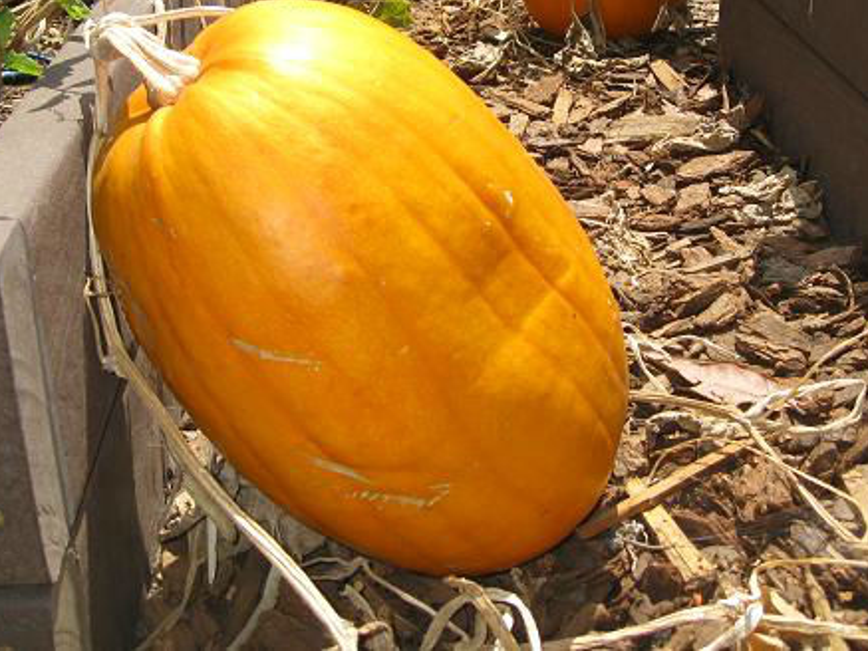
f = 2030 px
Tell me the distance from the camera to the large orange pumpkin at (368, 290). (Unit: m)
about 1.24 metres
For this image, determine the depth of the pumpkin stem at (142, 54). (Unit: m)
about 1.31 metres
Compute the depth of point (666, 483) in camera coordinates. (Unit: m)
about 1.45 metres
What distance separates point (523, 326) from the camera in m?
about 1.29 metres
